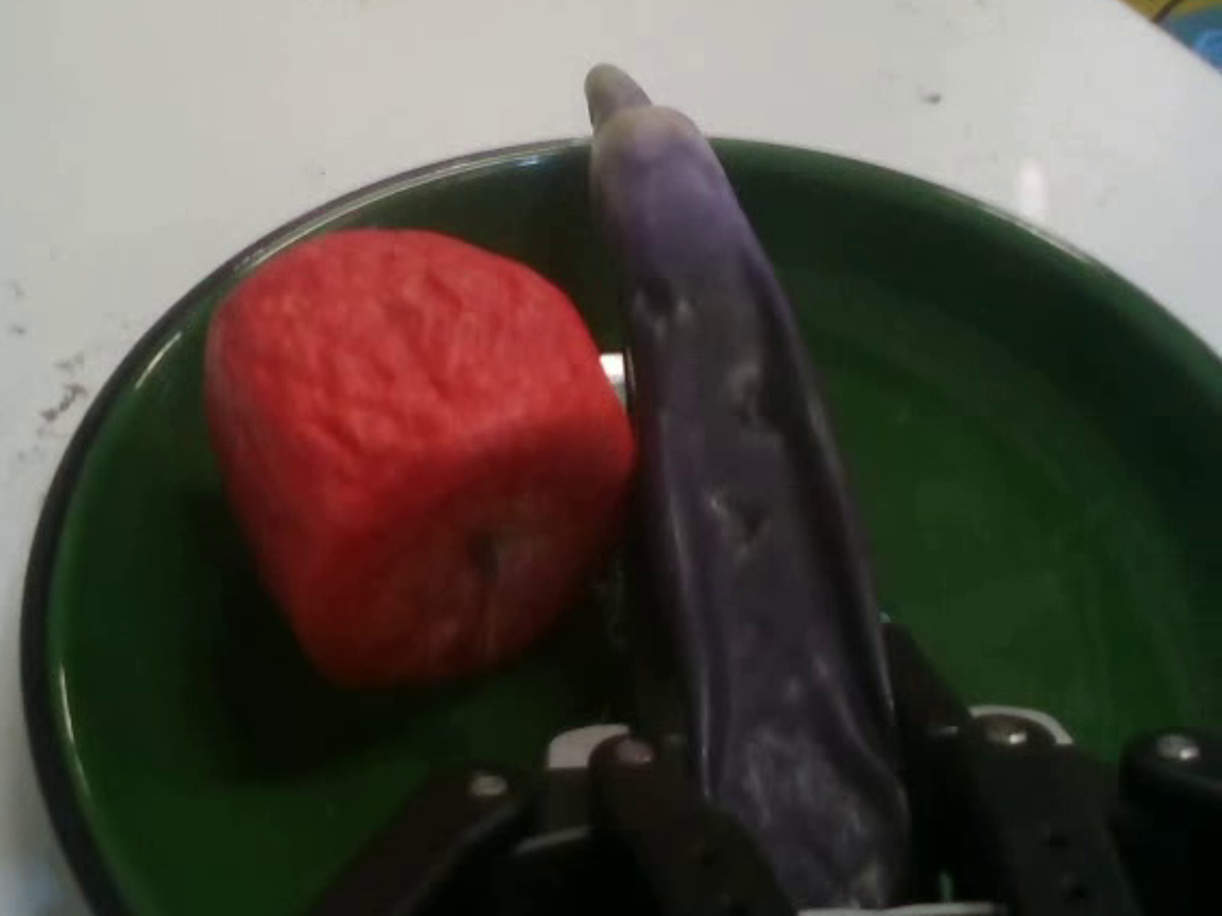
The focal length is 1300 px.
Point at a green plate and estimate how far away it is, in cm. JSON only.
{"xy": [1029, 414], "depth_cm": 26.3}
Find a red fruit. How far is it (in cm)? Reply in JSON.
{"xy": [419, 421], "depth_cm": 18.9}
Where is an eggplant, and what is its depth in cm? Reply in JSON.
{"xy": [764, 598], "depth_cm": 16.8}
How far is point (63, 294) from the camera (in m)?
0.30
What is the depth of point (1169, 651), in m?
0.23
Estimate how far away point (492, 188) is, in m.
0.28
